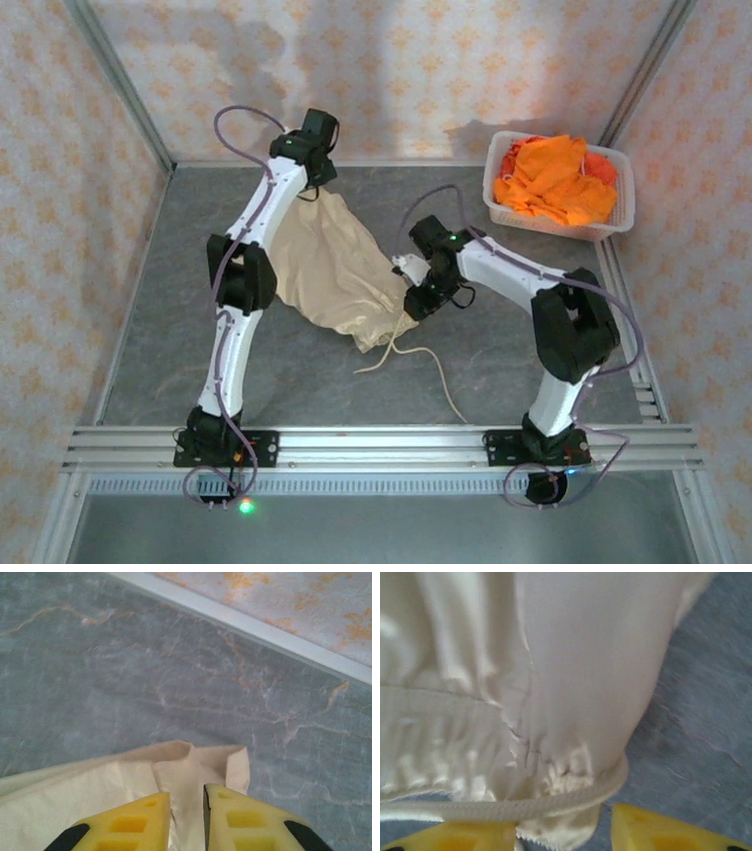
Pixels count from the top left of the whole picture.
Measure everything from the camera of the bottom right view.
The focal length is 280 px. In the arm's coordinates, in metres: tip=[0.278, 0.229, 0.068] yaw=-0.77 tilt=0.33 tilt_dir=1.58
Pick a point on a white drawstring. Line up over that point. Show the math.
White drawstring: at (496, 811)
Spot straight below the gripper: (587, 761)
Offset right in the image ≈ -0.015 m
Offset up in the image ≈ 0.010 m (as if seen from straight overhead; perspective puts the point's pixel below the landing spot)
Image right, in the arm's axes = (cos(yaw), sin(yaw)) = (cos(-0.77), sin(-0.77)) = (0.718, -0.696)
Image up, in the arm's axes = (-sin(yaw), cos(yaw)) = (0.696, 0.718)
Move = offset right · image right + offset up · image up = -0.015 · (0.718, -0.696) + 0.010 · (0.696, 0.718) = (-0.004, 0.018) m
New position = tip + move = (0.278, 0.229) + (-0.004, 0.018) = (0.274, 0.247) m
Distance to move = √((-0.004)² + 0.018²) = 0.018 m
Already lined up (within 0.02 m)? 0.018 < 0.02, so yes
